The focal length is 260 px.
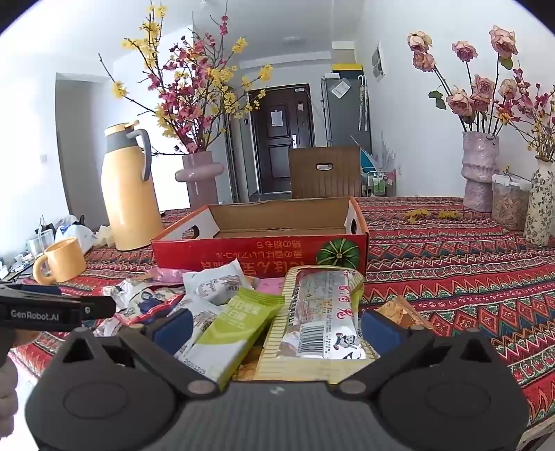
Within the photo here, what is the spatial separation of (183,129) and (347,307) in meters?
0.600

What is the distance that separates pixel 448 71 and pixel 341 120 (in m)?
2.201

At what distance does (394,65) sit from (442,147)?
0.968 meters

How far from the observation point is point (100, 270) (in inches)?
18.01

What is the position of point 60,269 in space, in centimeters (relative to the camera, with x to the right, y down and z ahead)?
(-47.4, 4.2, 41.3)

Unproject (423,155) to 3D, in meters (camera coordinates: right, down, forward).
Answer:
(0.888, -0.581, 1.328)

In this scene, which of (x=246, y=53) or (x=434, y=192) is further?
(x=246, y=53)

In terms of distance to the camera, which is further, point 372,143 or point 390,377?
point 372,143

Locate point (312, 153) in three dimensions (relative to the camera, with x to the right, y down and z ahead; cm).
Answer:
(18.3, -52.6, 132.1)

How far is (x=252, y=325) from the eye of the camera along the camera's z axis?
0.219 metres

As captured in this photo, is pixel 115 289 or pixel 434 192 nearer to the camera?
pixel 115 289

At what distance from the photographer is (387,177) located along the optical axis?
6.687ft

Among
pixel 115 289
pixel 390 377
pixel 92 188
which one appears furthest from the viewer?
pixel 92 188

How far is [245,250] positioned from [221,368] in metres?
0.187

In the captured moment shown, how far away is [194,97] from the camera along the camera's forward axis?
566mm

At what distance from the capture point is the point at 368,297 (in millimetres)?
302

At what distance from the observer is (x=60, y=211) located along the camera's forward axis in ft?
6.836

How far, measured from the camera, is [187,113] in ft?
1.792

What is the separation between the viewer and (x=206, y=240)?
0.351 m

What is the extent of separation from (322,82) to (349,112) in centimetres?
50.4

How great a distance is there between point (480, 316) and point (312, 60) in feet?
15.904

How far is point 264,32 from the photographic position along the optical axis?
265.2cm

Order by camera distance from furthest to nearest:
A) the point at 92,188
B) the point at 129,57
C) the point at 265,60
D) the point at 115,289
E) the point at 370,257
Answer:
the point at 265,60 → the point at 92,188 → the point at 129,57 → the point at 370,257 → the point at 115,289
